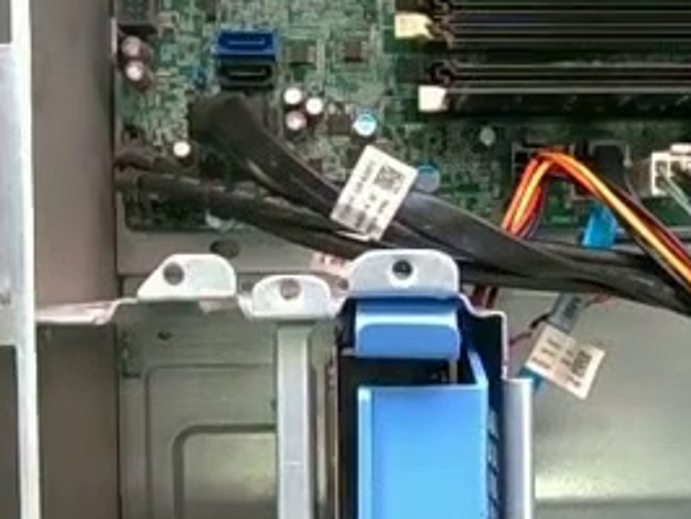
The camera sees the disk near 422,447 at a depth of 16.2 cm.
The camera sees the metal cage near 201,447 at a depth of 31.8 cm.
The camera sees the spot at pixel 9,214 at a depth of 15.5 cm.
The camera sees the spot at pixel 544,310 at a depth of 26.5 cm.
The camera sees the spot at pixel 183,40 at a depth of 30.6 cm.
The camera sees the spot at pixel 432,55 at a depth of 29.7 cm.
